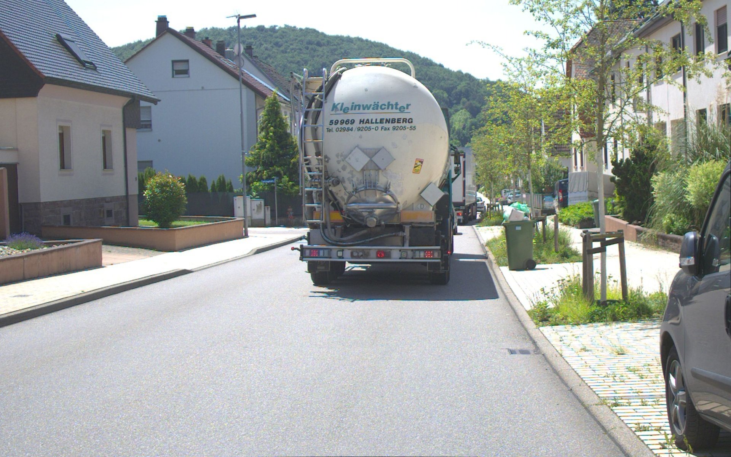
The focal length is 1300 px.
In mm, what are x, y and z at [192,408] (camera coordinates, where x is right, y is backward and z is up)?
(-1275, -9783, -1374)

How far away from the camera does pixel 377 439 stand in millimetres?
8425

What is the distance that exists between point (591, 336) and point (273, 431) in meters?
6.61

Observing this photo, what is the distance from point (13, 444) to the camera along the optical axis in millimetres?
8409

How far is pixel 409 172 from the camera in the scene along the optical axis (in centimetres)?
2099

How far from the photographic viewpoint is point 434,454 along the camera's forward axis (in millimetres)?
7895

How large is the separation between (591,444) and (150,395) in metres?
3.83

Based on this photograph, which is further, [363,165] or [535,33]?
[363,165]

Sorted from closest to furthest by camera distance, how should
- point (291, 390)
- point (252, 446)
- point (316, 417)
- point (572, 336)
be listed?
point (252, 446) → point (316, 417) → point (291, 390) → point (572, 336)

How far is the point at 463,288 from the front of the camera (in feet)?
75.2

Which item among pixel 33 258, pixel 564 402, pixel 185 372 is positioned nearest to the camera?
pixel 564 402

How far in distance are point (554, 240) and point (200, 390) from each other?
69.0 ft

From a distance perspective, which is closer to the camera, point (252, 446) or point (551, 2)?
point (252, 446)

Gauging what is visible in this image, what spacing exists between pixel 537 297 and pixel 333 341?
21.2ft

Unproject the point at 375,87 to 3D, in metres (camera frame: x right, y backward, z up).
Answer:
(0.20, -21.07, 2.20)

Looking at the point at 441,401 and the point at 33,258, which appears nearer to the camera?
the point at 441,401

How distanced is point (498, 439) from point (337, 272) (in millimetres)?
14682

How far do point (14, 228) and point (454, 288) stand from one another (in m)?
15.7

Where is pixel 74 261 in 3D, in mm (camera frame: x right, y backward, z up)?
(-5739, -25890, -732)

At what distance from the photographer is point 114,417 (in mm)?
9490

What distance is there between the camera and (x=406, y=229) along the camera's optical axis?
849 inches

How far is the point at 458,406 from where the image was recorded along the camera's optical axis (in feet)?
32.6

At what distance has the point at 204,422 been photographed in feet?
29.9
